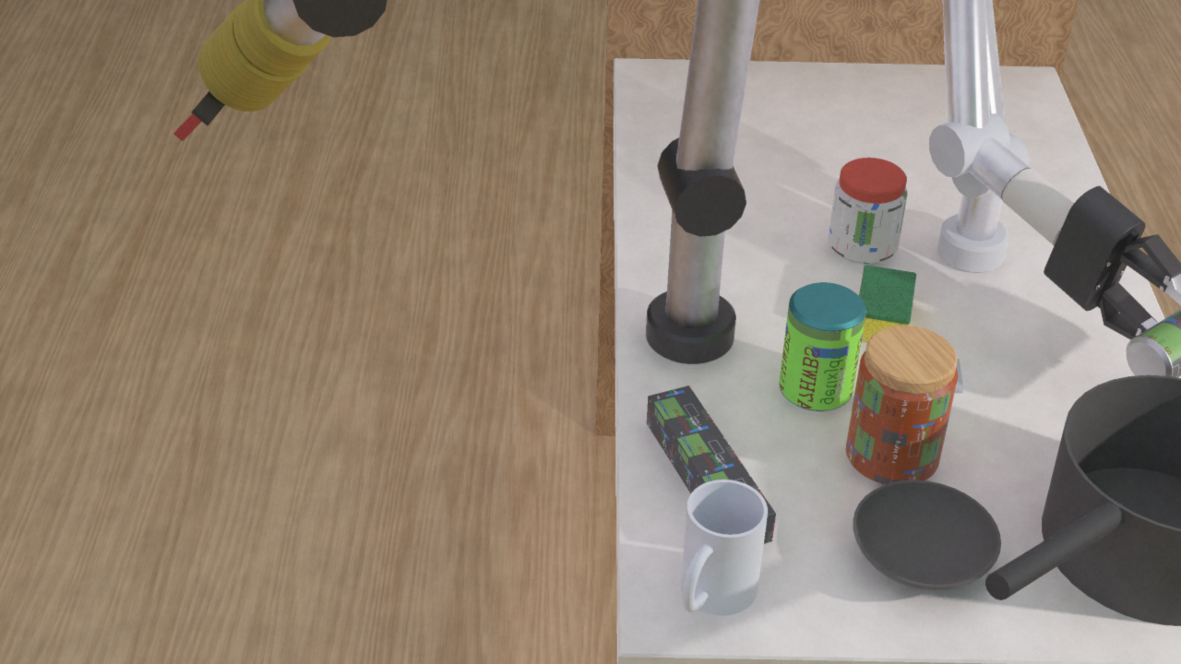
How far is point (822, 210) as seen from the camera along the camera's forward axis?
5.995ft

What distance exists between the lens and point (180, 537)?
233.9 cm

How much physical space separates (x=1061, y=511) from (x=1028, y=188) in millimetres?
372

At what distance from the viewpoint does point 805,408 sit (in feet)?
5.09

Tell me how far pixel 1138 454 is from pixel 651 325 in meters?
0.48

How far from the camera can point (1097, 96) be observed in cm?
338.2

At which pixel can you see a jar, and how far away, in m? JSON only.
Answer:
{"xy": [868, 210], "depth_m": 1.697}

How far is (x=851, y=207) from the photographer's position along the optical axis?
1705 millimetres

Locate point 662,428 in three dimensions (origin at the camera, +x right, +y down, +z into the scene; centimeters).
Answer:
(6.8, 9.2, 149.8)

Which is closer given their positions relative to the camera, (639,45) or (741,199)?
(741,199)

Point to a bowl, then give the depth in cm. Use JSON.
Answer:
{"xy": [926, 535], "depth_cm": 142.4}

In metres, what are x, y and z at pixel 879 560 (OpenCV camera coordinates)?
(0.256, 0.202, 1.395)

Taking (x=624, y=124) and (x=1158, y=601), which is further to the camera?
(x=624, y=124)

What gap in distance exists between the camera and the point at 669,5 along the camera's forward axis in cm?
204.4

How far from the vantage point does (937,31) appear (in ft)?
6.78

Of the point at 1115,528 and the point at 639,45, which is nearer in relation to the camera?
the point at 1115,528

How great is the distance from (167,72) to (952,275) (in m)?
2.17

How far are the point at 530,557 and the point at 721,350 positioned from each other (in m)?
0.81

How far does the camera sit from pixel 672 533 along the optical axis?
56.13 inches
